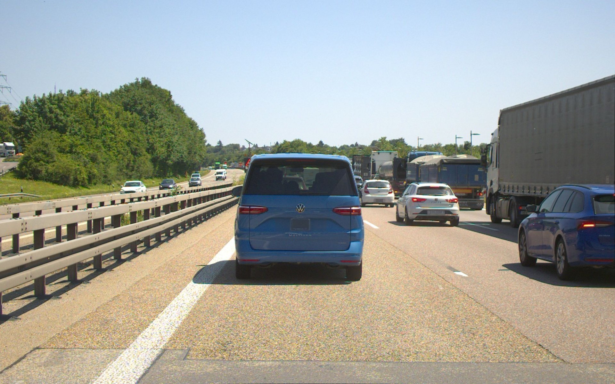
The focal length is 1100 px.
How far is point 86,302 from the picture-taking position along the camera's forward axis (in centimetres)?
1316

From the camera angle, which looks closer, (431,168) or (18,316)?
(18,316)

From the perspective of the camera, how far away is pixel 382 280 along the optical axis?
16.4 meters

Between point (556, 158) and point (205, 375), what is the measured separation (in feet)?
79.3

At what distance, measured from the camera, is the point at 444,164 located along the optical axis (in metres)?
56.2

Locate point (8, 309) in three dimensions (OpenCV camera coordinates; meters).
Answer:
(-3.08, 1.25, 11.39)

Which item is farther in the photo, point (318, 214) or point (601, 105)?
point (601, 105)

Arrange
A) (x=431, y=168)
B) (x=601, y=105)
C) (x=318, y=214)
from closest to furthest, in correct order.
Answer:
(x=318, y=214), (x=601, y=105), (x=431, y=168)

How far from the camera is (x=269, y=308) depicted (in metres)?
12.8

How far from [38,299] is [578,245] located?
7834 millimetres

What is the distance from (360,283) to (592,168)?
43.5ft

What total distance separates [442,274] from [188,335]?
310 inches

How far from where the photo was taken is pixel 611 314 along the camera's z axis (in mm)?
12659

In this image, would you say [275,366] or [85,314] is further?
[85,314]

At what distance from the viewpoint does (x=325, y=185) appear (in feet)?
50.9

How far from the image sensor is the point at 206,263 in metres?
18.9

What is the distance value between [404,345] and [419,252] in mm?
12600

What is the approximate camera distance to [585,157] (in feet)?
92.3

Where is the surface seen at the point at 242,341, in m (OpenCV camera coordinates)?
(-0.59, 1.42, 10.18)

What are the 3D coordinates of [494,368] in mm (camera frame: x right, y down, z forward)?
(1550, 1477, 9024)

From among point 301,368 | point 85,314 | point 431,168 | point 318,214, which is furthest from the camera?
point 431,168

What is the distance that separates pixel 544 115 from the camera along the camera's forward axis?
107 feet

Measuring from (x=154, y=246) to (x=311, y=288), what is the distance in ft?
27.9
